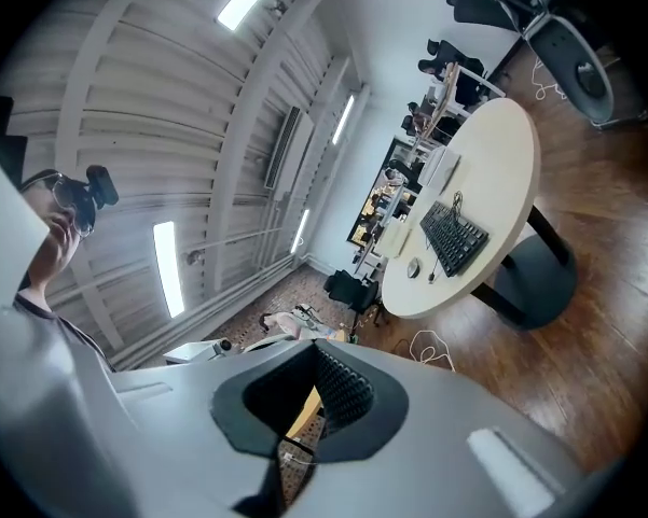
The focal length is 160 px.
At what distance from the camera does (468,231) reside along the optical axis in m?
0.302

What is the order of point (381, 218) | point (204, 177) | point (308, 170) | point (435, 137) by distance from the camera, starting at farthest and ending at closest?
point (308, 170)
point (381, 218)
point (435, 137)
point (204, 177)

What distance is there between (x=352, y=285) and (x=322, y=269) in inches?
92.66

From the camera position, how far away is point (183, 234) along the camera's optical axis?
1709 millimetres

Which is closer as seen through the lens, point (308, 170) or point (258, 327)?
point (258, 327)

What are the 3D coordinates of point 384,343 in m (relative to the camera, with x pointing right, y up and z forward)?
(0.854, -1.177, 2.077)

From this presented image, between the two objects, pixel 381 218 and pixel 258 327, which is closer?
pixel 258 327

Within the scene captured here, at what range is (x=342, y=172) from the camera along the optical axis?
4.328 meters

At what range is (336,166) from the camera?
403.4 centimetres

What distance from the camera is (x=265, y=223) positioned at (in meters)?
3.105

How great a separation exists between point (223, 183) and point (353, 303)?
2.544 metres

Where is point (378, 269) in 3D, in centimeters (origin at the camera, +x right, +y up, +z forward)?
(148.6, -29.0, 429.7)

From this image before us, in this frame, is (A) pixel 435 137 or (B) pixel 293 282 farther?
(B) pixel 293 282

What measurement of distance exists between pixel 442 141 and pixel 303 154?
257.8cm

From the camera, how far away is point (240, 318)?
282.1 cm

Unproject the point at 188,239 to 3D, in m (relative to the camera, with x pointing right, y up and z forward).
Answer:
(-1.834, 0.268, 1.810)

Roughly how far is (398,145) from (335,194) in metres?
2.309

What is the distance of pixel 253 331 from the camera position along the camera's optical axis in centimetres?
270.1

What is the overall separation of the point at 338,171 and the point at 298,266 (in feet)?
10.105

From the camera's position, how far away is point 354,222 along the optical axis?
184.83 inches

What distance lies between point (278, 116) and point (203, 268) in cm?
274.7

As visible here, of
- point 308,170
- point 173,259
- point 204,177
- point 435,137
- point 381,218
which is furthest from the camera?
point 308,170

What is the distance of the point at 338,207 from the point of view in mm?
4653
